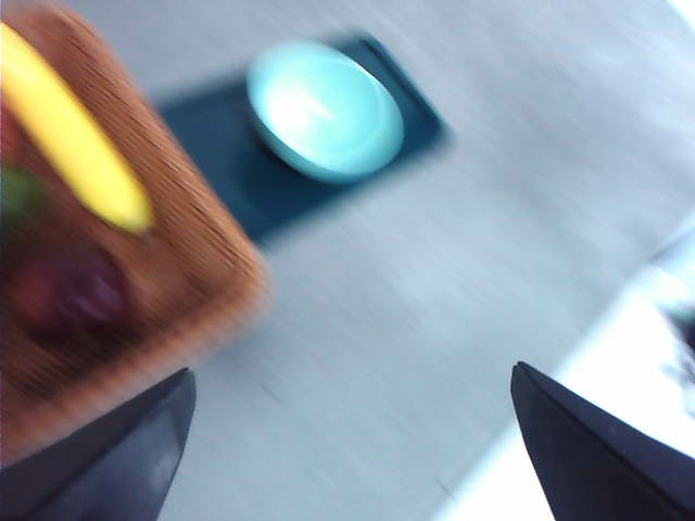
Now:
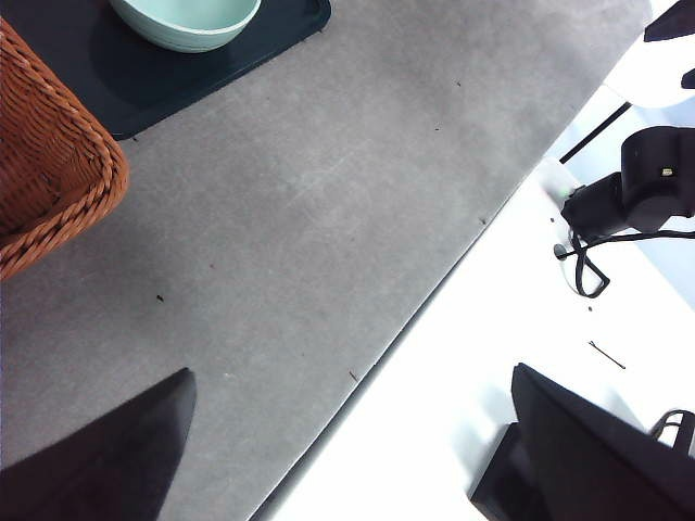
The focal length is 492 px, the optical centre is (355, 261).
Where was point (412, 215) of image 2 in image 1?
[512, 325]
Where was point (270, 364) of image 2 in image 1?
[367, 470]
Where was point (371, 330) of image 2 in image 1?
[468, 444]
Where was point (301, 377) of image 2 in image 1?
[395, 487]
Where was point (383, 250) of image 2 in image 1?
[482, 359]
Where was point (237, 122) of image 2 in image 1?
[351, 230]
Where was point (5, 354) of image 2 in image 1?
hidden
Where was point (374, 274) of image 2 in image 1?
[472, 384]
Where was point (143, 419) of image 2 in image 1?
on the gripper
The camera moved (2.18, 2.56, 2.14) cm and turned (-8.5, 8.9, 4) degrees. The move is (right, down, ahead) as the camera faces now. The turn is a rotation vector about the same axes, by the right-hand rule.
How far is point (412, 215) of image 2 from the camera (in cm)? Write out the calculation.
Same point in image 1: (512, 325)
Lens distortion: small
With the camera's turn undone = (512, 325) rotated by (8.5, -8.9, -4) degrees = (432, 243)
Shift in y = 243 − 215 = 28 px
Pixels from centre = 243 − 261 = -18 px
Depth = (focal length × move down − pixels from centre × move ahead) / shift = (492 × 2.56 − (-18) × 2.14) / 28 = (1259.52 − (-38.52)) / 28 = 1298.04 / 28 = 46.4 cm
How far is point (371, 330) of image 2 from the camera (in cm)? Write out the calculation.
Same point in image 1: (468, 444)
Lens distortion: small
With the camera's turn undone = (468, 444) rotated by (8.5, -8.9, -4) degrees = (396, 356)
Shift in y = 356 − 330 = 26 px
Pixels from centre = 356 − 261 = 95 px
Depth = (focal length × move down − pixels from centre × move ahead) / shift = (492 × 2.56 − 95 × 2.14) / 26 = (1259.52 − 203.3) / 26 = 1056.22 / 26 = 40.6 cm
